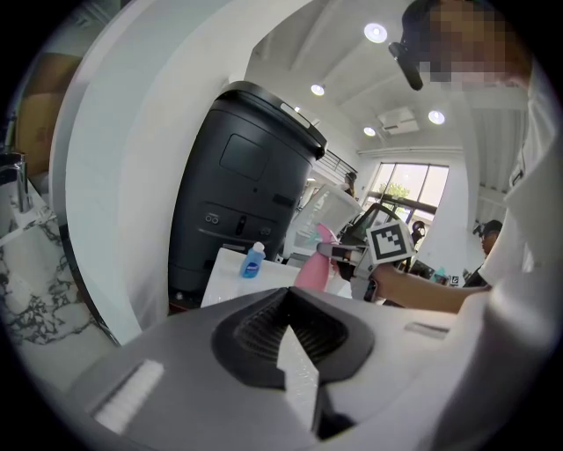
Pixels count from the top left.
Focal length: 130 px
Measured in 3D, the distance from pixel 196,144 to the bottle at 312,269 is 20.5 inches.
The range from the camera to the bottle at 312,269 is 12.1 inches.
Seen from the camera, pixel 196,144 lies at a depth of 13.9 inches.
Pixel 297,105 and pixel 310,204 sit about 231.8 inches from each other.
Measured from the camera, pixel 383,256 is 7.3 inches away.
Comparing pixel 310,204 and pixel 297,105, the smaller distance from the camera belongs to pixel 310,204.
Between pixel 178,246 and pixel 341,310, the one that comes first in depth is pixel 341,310.
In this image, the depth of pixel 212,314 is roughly 2.4 inches.
